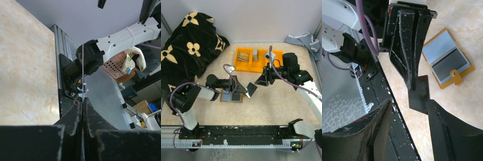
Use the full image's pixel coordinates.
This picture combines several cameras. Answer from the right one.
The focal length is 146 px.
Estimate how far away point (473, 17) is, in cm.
40.0
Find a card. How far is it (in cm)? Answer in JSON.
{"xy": [419, 94], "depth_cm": 22.1}
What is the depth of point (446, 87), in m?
0.400
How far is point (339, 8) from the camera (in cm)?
27.6
